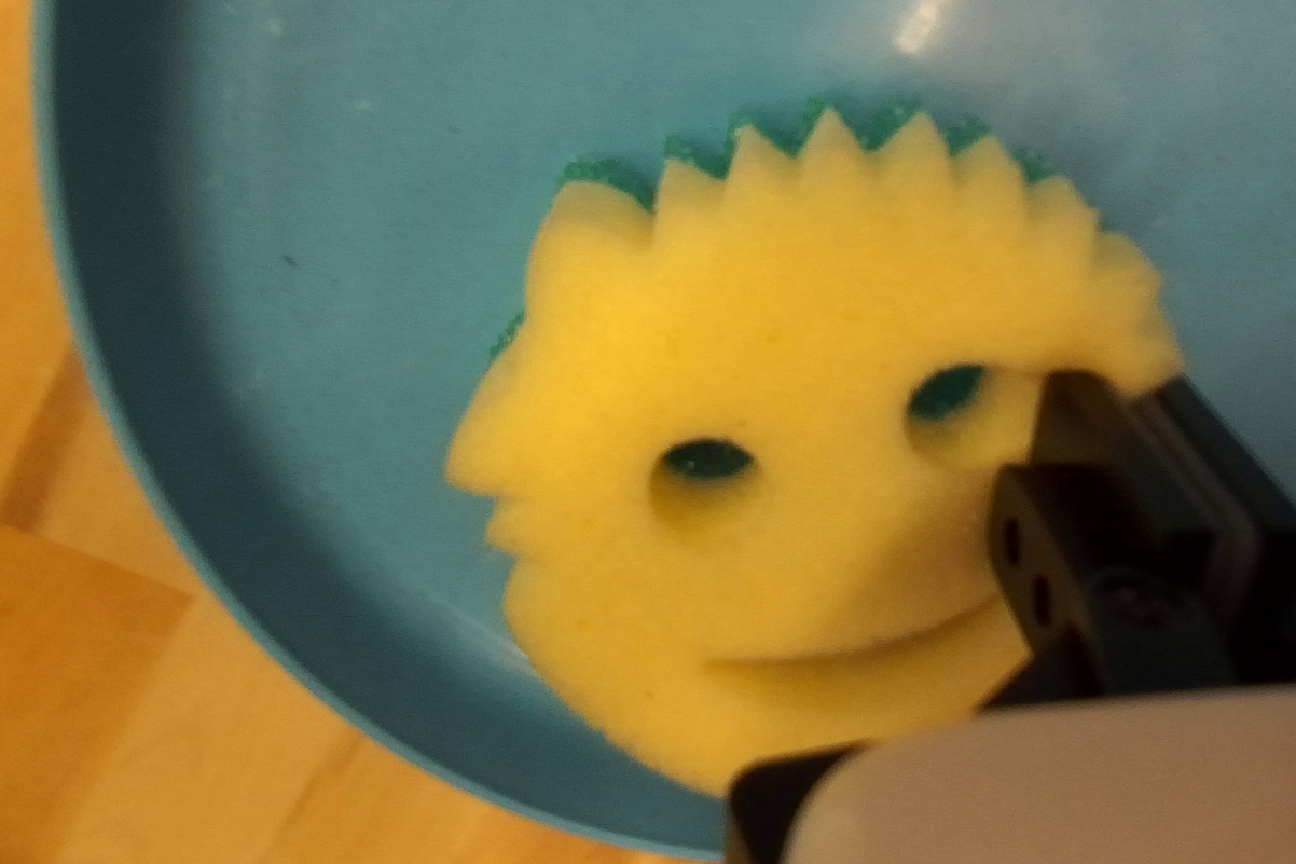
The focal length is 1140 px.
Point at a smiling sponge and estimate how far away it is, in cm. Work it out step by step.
Position in the image: (748, 420)
Opposite edges: (619, 744), (945, 136)
Size in pixels = √((945 − 619)² + (744 − 136)²) = 690 px
Actual size ≈ 9.8 cm
Depth = focal length × actual size / size in pixels = 1140 × 9.8 / 690 = 16.2 cm
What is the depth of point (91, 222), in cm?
14.8
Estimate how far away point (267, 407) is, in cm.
18.0
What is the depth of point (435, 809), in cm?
23.0
